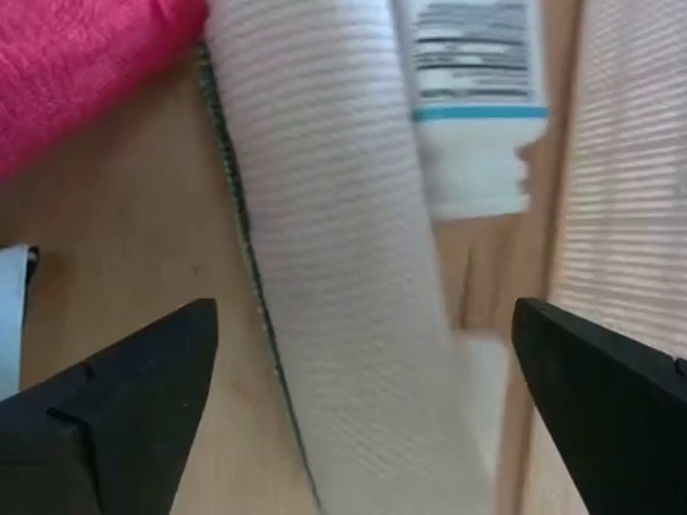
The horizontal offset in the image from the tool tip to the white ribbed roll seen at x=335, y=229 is 10 mm left.
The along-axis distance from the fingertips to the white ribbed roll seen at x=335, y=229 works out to 22 mm.
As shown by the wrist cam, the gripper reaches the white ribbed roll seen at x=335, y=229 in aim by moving up.
